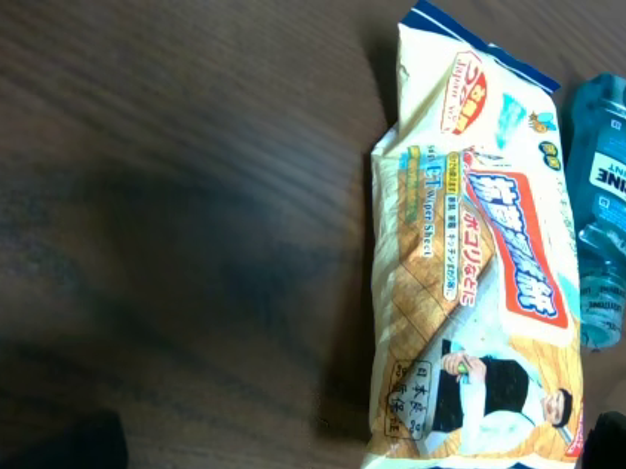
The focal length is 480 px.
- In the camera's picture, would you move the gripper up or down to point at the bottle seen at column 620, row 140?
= up
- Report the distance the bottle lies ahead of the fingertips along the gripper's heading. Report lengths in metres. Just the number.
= 0.218
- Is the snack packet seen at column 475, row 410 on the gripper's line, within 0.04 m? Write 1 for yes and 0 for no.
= 0
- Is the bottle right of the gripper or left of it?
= right
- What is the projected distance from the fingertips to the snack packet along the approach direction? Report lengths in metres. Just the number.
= 0.061
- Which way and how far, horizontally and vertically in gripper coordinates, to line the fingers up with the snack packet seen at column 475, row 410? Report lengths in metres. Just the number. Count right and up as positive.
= 0.045, -0.048
